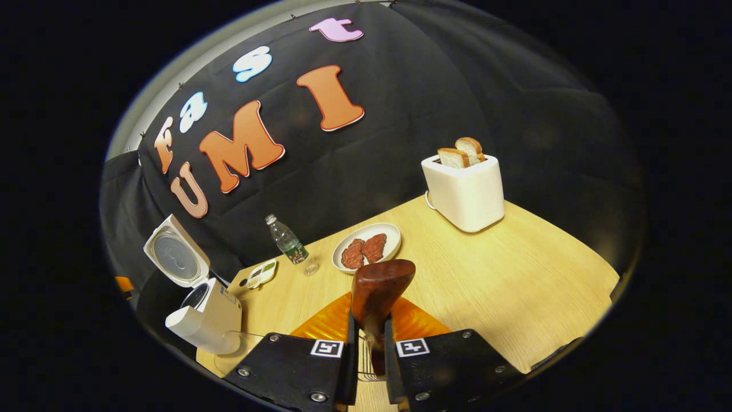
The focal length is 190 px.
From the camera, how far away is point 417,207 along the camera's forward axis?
1.901ft

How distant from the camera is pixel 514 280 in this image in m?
0.197

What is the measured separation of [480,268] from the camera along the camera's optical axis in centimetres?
26.1

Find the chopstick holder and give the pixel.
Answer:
(362,366)

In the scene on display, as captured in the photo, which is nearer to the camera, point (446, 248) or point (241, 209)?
point (446, 248)

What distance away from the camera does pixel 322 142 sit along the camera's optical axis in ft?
1.875

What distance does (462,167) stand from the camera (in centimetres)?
30.5

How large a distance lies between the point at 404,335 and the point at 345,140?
0.615m

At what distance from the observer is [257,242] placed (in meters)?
0.712

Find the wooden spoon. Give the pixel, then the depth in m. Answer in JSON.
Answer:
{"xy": [377, 297], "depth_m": 0.082}

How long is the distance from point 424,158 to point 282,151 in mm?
511

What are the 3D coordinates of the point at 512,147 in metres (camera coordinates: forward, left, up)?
(0.510, -0.567, 0.277)

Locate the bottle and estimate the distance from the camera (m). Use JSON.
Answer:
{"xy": [287, 245], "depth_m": 0.441}

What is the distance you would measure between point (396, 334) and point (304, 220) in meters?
0.662

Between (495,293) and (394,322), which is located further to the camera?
(495,293)

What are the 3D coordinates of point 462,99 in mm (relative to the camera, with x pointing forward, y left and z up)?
(525, -372, 493)

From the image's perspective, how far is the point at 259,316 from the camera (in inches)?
14.33

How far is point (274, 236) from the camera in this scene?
0.436m

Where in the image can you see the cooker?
(200,312)

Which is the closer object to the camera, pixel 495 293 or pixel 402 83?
pixel 495 293

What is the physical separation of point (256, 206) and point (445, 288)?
712mm
